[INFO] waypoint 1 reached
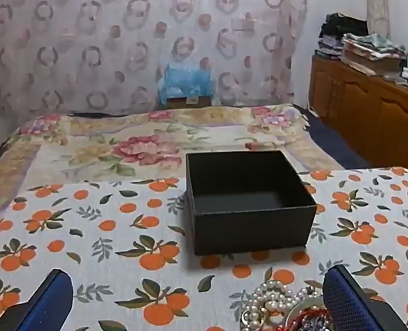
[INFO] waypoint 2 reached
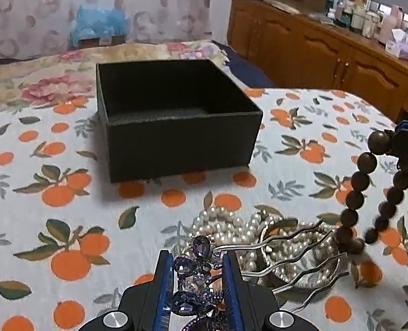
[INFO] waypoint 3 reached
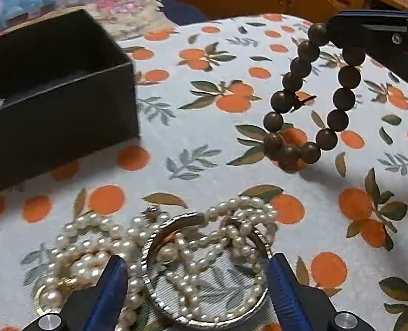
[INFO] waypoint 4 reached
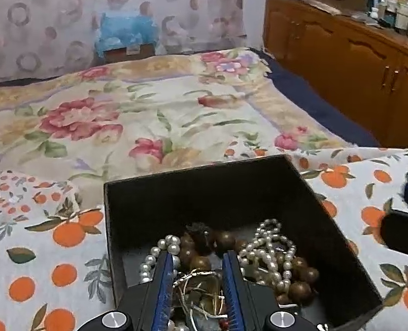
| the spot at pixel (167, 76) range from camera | 1.19 m. |
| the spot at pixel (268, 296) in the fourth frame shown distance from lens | 0.09 m. |
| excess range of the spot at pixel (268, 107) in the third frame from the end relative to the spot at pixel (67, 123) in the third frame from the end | 0.08 m. |
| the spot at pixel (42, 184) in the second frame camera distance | 0.23 m. |
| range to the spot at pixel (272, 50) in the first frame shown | 2.14 m. |
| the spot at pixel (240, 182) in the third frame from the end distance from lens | 0.27 m. |
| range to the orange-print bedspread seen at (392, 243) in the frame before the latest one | 0.16 m. |
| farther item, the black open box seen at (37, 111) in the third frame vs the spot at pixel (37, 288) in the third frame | The black open box seen at (37, 111) in the third frame. |
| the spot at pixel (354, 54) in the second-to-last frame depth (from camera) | 0.15 m. |
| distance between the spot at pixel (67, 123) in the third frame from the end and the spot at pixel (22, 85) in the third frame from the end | 0.95 m. |
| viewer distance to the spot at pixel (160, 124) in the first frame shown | 1.43 m. |
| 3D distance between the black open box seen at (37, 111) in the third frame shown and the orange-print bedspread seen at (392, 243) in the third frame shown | 0.22 m. |
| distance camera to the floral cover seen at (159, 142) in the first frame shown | 1.29 m. |
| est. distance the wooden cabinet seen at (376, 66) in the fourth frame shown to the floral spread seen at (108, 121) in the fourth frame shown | 1.23 m. |
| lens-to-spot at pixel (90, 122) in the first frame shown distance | 1.42 m. |
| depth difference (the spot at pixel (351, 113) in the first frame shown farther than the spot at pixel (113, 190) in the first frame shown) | 1.45 m. |
